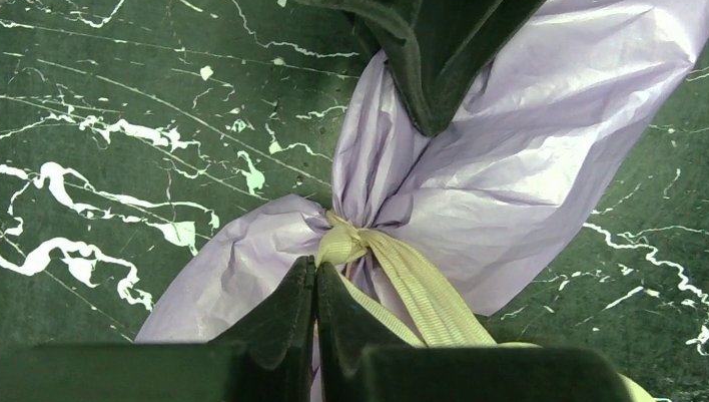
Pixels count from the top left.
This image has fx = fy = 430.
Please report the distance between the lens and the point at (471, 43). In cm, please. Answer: 15 cm
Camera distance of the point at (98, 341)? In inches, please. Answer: 9 in
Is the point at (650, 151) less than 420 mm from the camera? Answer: Yep
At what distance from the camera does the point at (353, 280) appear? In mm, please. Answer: 158 mm
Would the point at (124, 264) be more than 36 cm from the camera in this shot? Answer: Nope
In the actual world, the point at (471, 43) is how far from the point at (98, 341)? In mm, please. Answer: 232 mm
